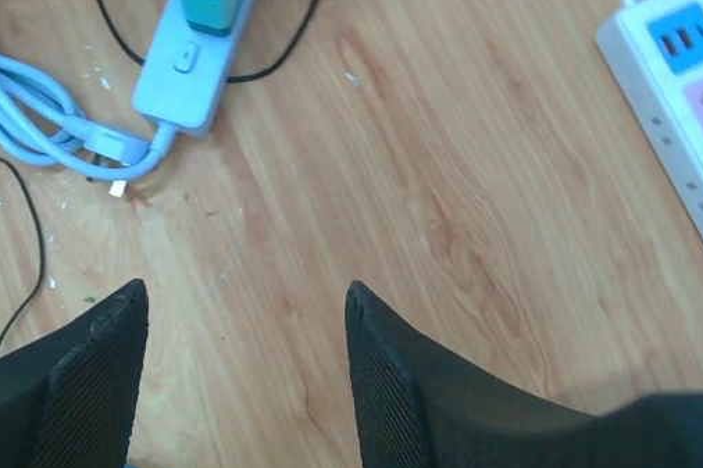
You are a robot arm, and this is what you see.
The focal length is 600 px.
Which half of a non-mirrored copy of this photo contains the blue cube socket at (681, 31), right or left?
Right.
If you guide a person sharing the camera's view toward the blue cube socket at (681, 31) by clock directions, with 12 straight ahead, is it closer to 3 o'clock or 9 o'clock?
3 o'clock.
